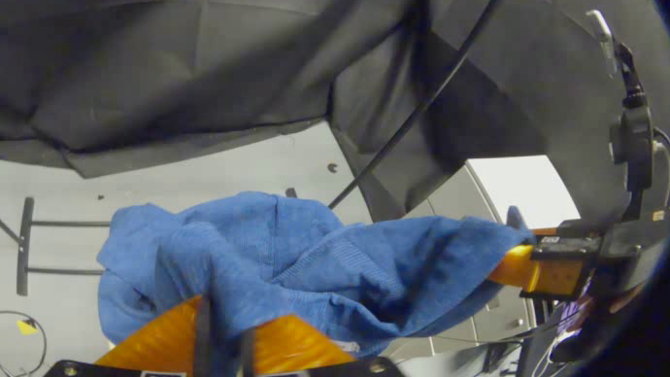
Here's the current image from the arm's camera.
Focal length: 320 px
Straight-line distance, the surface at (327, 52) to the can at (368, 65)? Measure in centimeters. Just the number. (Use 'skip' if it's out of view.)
skip
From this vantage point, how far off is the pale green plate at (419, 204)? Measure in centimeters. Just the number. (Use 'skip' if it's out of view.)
skip
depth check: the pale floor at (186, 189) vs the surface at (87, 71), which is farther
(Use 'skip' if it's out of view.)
pale floor at (186, 189)
